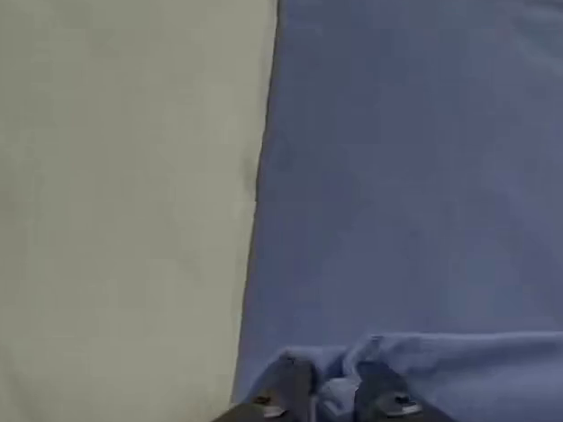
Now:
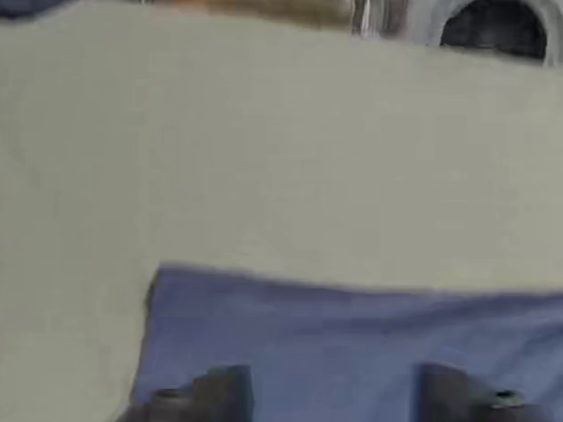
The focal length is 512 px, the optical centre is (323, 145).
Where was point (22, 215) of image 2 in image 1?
[42, 40]
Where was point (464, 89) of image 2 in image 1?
out of view
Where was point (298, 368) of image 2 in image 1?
[386, 183]
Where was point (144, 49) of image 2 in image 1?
out of view
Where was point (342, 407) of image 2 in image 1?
[440, 227]
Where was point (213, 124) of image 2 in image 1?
out of view
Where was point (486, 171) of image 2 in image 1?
out of view
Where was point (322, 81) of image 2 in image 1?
out of view
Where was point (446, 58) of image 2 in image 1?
out of view
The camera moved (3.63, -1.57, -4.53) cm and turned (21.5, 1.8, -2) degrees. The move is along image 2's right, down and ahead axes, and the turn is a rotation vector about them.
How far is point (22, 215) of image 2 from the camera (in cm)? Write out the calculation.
Match in image 1: (42, 40)
Lens distortion: too large to triangulate
Estimated depth ~ 35.0 cm
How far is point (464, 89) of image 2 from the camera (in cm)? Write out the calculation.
Match in image 1: out of view, so can't triangulate
Estimated depth ~ 78.9 cm
